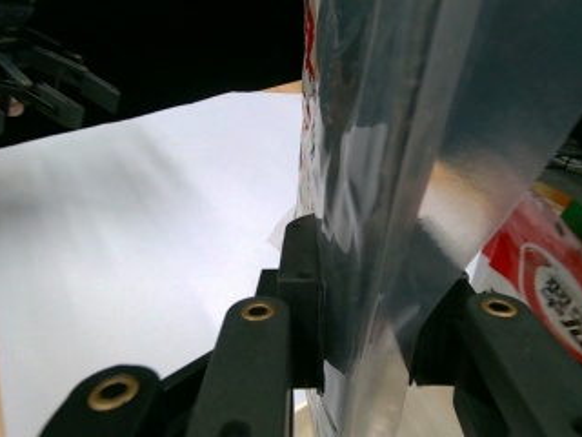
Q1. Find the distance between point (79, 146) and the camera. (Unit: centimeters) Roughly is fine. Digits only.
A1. 59

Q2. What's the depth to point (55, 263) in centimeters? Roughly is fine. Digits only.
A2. 43

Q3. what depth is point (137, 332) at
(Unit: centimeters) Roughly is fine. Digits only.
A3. 37

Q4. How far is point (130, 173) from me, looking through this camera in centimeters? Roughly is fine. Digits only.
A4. 54

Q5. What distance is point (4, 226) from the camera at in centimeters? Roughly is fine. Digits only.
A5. 47

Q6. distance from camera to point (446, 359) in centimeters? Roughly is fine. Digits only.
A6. 8

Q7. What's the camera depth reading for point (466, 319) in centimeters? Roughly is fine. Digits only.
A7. 7

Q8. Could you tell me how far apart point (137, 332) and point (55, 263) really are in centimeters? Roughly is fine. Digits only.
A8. 13

